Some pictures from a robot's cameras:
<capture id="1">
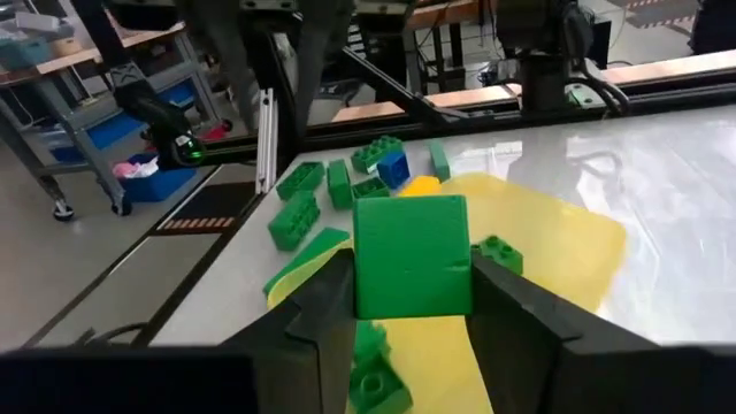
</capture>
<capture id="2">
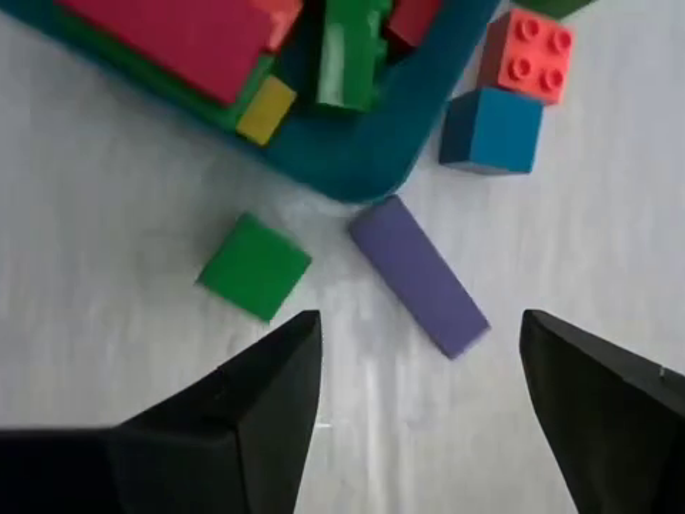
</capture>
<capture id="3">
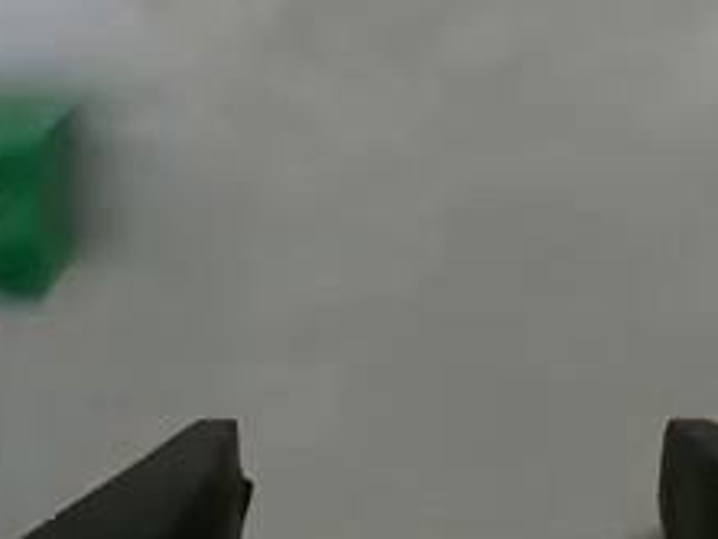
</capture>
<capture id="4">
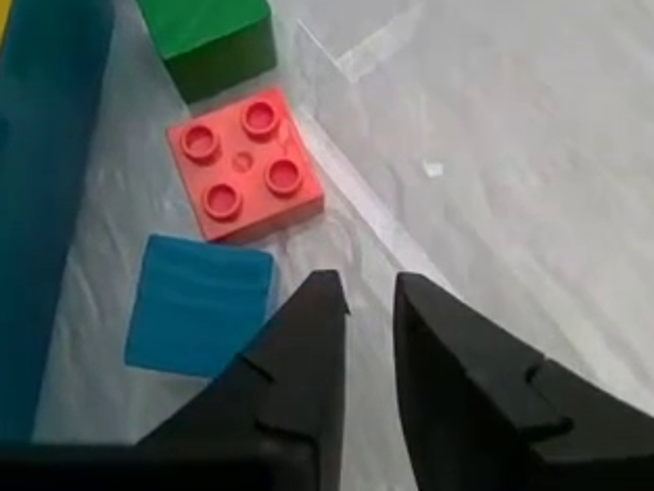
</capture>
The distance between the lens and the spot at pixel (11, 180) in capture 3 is 175 mm.
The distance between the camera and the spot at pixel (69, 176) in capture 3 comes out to 191 mm.
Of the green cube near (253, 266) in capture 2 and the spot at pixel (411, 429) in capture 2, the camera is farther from the spot at pixel (411, 429) in capture 2.
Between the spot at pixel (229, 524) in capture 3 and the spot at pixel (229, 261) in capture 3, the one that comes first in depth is the spot at pixel (229, 524) in capture 3.
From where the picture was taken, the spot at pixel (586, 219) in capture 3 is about 197 mm away.
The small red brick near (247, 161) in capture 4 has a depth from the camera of 173 mm.
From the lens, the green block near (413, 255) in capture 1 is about 94 mm away.
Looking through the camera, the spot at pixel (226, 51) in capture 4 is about 174 mm away.
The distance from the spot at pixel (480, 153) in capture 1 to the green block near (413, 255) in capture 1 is 388 mm.
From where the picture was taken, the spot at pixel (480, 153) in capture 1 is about 454 mm away.
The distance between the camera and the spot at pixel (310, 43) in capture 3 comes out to 184 mm.
